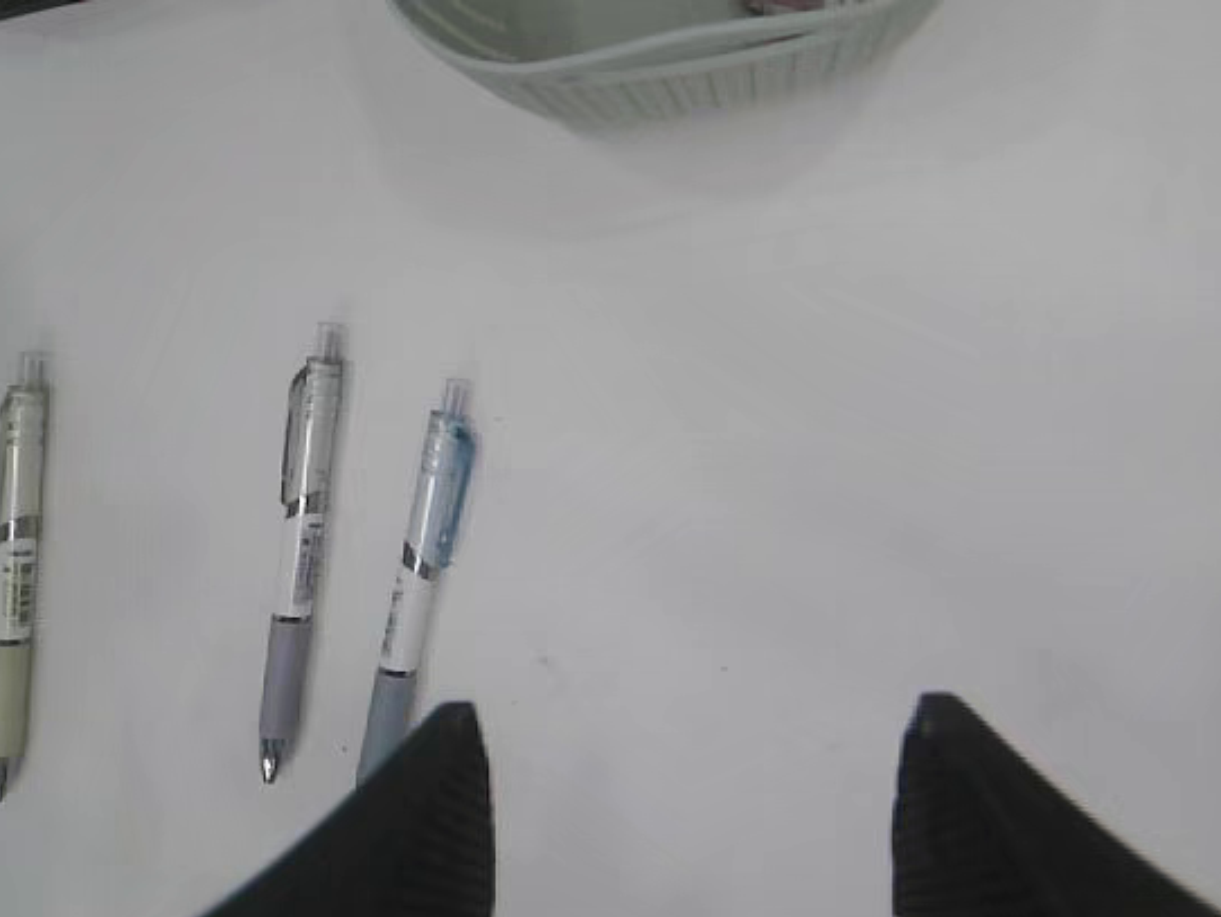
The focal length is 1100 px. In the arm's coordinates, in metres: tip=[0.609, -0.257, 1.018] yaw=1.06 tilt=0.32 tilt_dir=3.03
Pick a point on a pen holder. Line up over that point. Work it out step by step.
Pen holder: pixel (580, 61)
Going straight down, the gripper lands at: (766, 484)
Offset right in the picture ≈ -0.040 m
Offset up in the picture ≈ 0.106 m
Picture right, in the arm's axes = (cos(yaw), sin(yaw)) = (cos(1.06), sin(1.06)) = (0.489, 0.872)
Picture up, in the arm's axes = (-sin(yaw), cos(yaw)) = (-0.872, 0.489)
Move = offset right × picture right + offset up × picture up = -0.040 × (0.489, 0.872) + 0.106 × (-0.872, 0.489) = (-0.112, 0.017) m
Target = tip + move = (0.609, -0.257) + (-0.112, 0.017) = (0.497, -0.240) m
Distance to move = √((-0.112)² + 0.017²) = 0.113 m
Lined up to begin with (within 0.02 m)? 0.113 ≥ 0.02, so no
